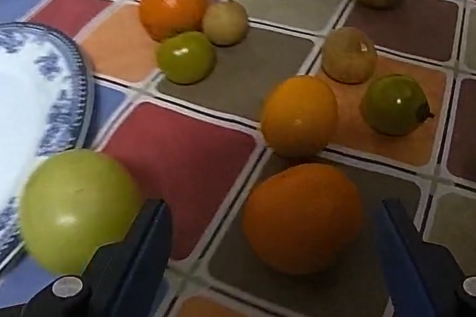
Question: If you reflected this image in a mirror held along its side edge, would the reflection show the orange seen at (301, 215) to the right or left of the big green fruit seen at (80, 200)?
Answer: left

Question: Spin the picture half a turn in its own plane. Which side of the big green fruit seen at (80, 200) is the orange seen at (301, 215) on then, right or left?
Answer: left

